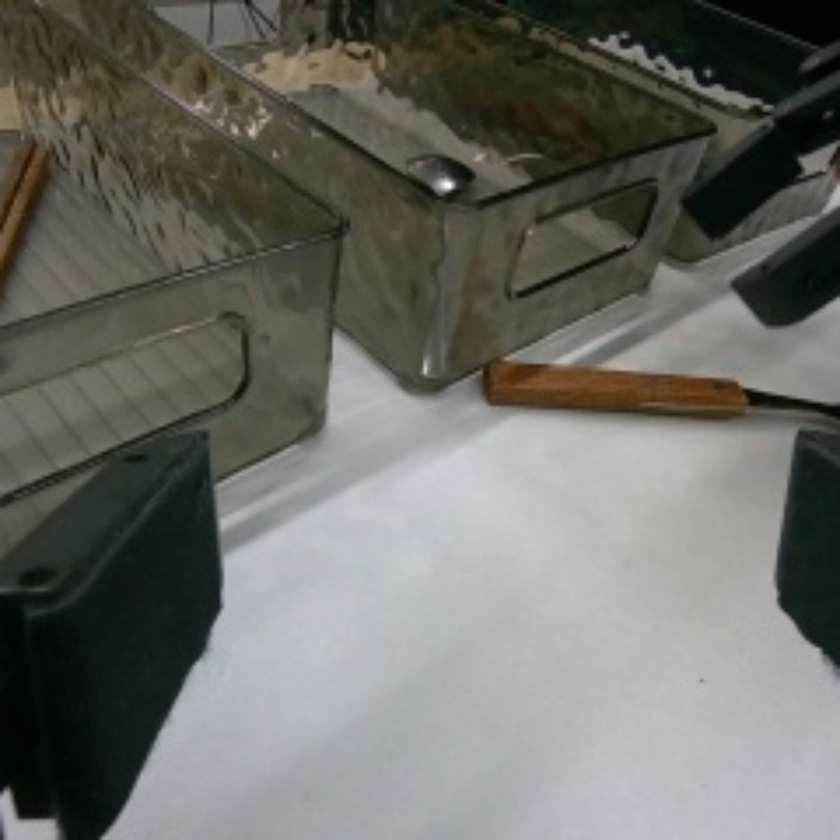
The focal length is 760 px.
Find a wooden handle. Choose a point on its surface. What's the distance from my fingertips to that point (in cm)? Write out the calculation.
Where the fingertips would meet: pixel (509, 465), depth ≈ 11.2 cm
Wooden handle: pixel (547, 386), depth ≈ 27.4 cm
Ahead = object depth − fingertip depth = 27.4 − 11.2 = 16.2 cm
Right of the fingertips ≈ 2.9 cm
Down from the fingertips ≈ -1.9 cm
Distance = √(ahead² + right² + down²) = √(16.2² + 2.9² + (-1.9)²) = 16.6 cm
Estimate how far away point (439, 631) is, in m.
0.204
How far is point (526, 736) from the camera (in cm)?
18.6
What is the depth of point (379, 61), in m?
0.465
